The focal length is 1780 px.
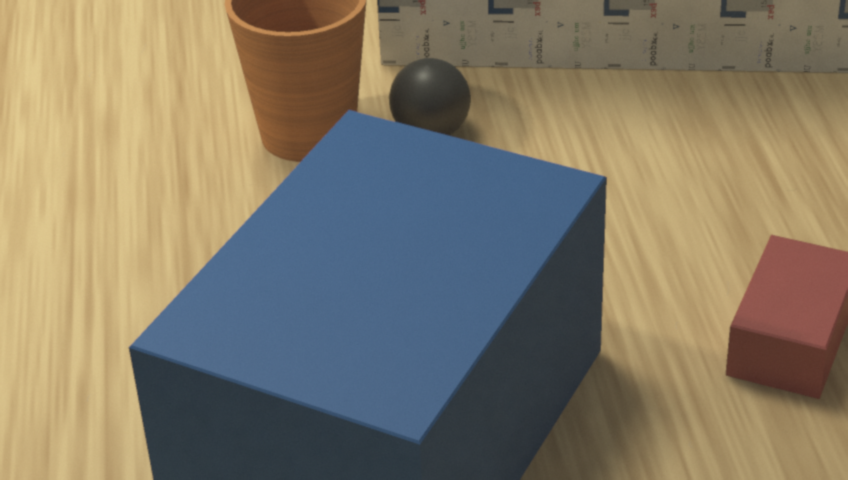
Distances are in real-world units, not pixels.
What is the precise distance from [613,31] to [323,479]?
366 mm

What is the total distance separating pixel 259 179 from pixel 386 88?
0.315 feet

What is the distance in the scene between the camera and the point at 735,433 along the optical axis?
70.6 cm

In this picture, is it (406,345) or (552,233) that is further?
(552,233)

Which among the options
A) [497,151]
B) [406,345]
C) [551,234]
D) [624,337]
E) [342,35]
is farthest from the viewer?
[342,35]

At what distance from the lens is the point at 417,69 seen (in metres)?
0.850

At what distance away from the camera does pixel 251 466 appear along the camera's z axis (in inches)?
24.77

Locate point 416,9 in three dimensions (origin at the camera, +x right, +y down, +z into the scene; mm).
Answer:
(-4, -117, 902)

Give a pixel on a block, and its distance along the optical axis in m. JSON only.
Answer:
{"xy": [791, 317], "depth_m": 0.716}

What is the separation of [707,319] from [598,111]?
0.163 m

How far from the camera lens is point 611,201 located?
2.715 ft

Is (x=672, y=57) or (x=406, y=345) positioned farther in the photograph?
(x=672, y=57)

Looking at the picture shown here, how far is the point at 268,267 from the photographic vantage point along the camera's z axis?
2.141 feet

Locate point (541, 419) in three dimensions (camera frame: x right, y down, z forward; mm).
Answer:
(46, 70, 694)

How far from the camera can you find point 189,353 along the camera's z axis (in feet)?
2.025

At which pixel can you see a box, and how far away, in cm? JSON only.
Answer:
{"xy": [382, 318], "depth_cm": 62.8}

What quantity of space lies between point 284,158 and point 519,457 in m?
0.242

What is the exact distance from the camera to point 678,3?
887mm

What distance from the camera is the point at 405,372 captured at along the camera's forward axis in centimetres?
60.6
